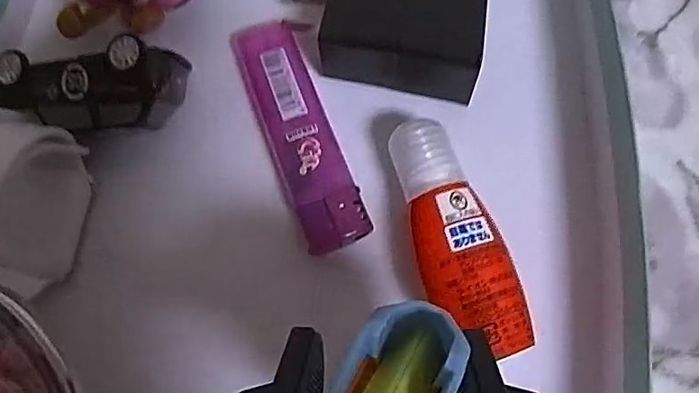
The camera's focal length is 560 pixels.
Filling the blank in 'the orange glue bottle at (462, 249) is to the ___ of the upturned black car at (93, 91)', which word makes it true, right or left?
Right.
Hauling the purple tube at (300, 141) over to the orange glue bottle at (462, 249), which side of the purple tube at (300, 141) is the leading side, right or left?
Right.
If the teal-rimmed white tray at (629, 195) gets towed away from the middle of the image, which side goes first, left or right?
Right.
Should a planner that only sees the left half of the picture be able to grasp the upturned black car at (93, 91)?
Yes.
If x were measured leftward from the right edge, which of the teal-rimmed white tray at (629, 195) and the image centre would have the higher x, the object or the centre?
The centre.
